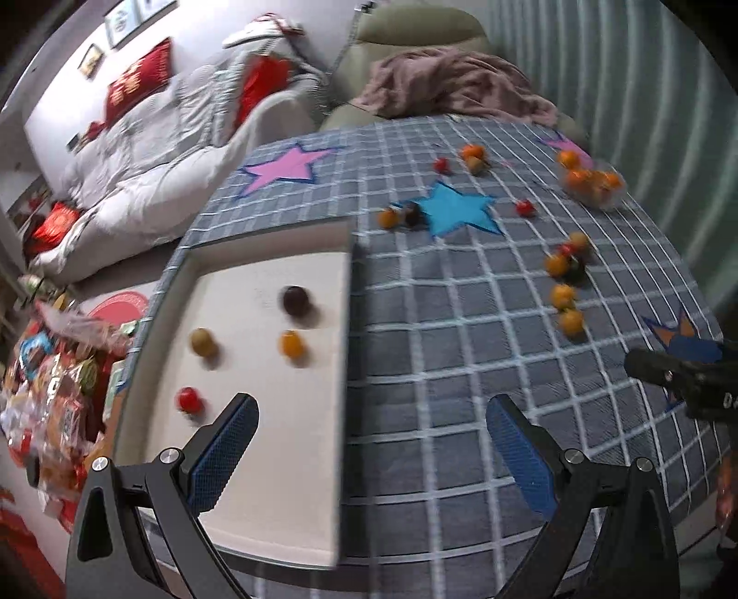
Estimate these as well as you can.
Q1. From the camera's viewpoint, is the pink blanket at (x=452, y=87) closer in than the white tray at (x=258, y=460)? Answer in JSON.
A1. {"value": false}

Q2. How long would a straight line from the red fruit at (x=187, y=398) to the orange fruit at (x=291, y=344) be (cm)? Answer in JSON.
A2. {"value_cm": 10.0}

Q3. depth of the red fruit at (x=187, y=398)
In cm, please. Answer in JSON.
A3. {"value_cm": 18.7}

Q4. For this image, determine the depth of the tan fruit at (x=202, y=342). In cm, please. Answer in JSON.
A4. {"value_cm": 21.6}

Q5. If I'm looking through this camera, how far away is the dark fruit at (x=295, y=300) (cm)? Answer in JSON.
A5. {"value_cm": 22.8}

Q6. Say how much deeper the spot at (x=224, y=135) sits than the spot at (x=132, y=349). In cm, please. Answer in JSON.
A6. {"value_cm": 64.8}

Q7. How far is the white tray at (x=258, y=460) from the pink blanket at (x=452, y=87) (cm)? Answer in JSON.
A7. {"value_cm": 110.3}

